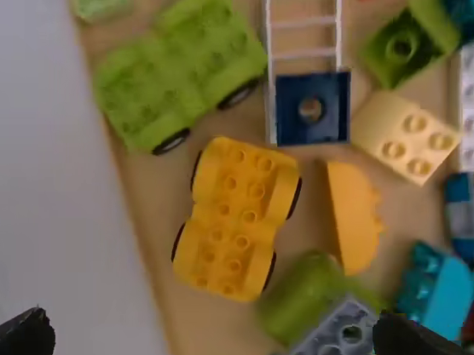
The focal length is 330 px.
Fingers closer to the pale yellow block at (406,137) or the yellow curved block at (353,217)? The yellow curved block
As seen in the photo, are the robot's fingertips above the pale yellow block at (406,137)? No
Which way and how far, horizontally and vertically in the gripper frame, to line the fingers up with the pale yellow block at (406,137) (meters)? 0.108 m right, 0.027 m up
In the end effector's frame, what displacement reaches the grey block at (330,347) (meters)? 0.067 m right, 0.079 m down, 0.062 m forward
